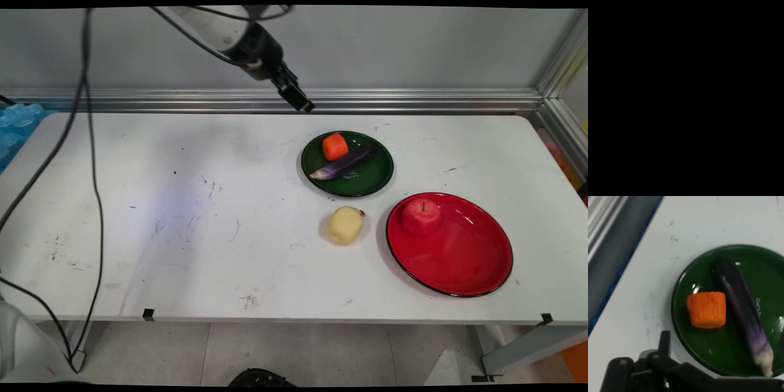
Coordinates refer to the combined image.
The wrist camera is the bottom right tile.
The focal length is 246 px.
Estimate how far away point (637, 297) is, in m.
0.43
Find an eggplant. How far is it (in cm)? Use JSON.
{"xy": [742, 310], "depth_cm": 37.7}
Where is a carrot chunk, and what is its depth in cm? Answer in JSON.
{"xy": [706, 309], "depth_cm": 37.4}
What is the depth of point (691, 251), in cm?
46.1
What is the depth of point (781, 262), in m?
0.42
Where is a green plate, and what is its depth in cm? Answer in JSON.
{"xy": [783, 278], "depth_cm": 41.6}
